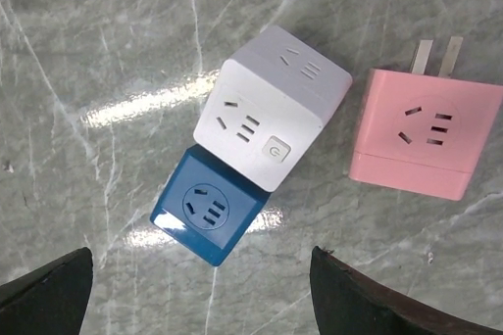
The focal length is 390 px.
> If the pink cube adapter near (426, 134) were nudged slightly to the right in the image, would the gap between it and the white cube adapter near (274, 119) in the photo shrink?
no
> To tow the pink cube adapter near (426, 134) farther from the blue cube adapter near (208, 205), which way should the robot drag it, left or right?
right
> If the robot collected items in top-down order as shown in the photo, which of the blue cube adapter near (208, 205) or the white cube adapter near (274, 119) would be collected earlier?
the white cube adapter
